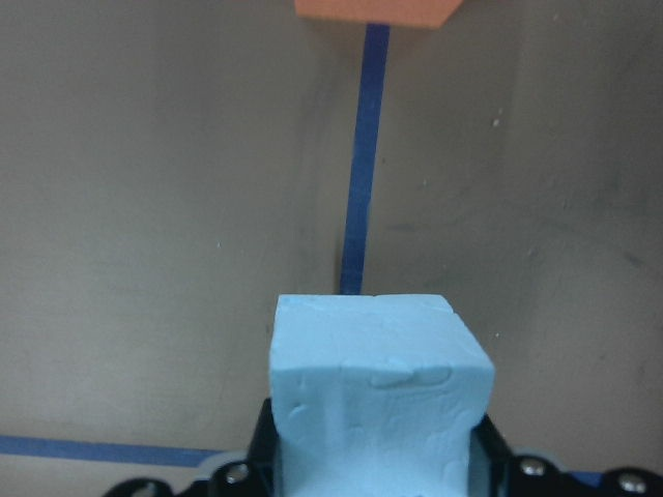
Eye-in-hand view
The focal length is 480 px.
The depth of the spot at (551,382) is 232 millimetres.
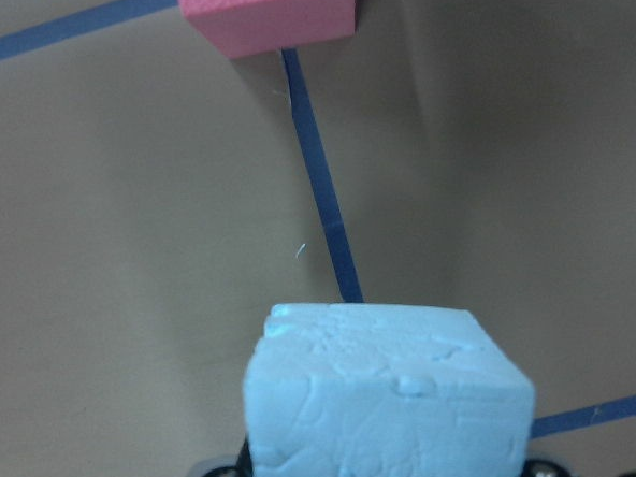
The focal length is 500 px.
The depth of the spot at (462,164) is 229 millimetres.
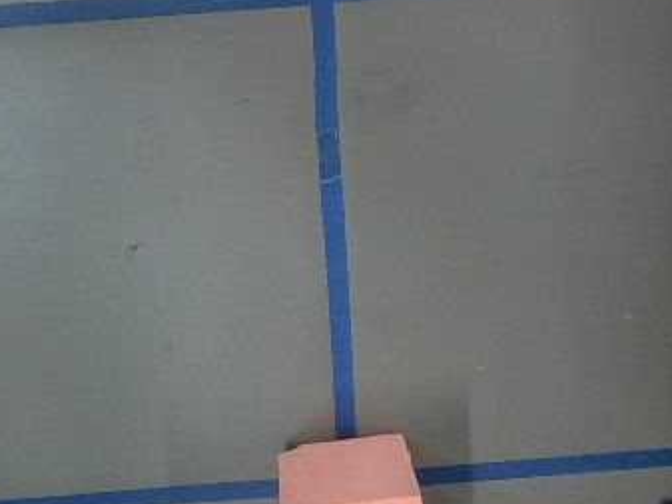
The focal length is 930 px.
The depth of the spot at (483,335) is 450 millimetres.
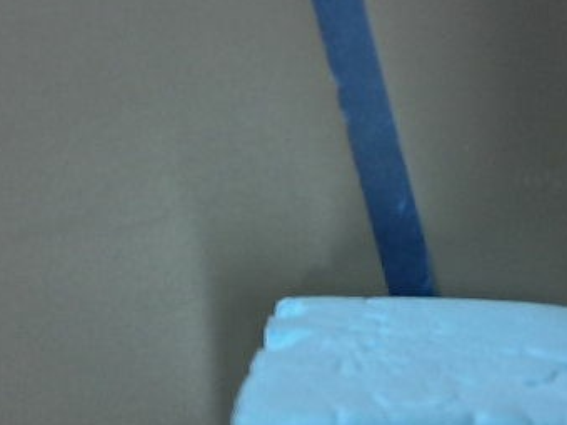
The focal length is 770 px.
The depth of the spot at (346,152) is 160 millimetres.
